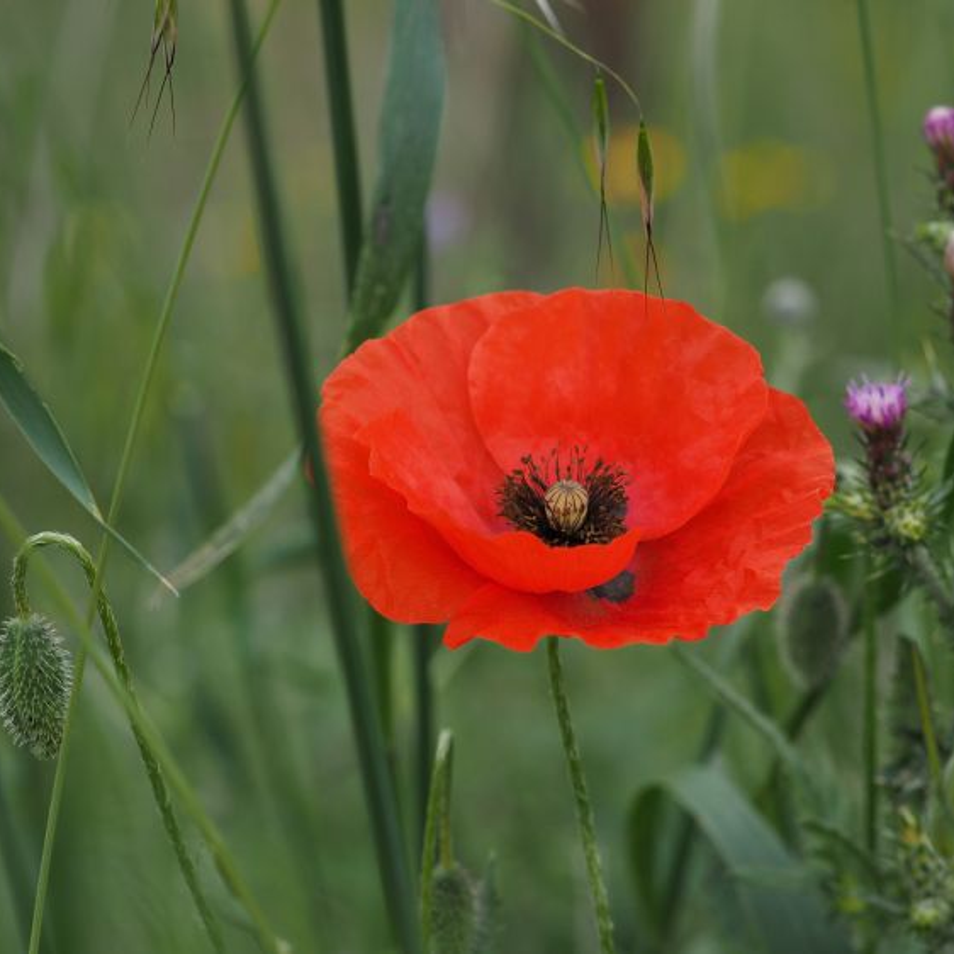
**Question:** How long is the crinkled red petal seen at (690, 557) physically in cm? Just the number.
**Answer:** 5.6

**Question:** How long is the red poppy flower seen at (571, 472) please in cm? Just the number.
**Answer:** 7.1

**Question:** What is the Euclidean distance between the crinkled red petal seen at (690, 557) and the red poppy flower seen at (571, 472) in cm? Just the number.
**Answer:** 3.0

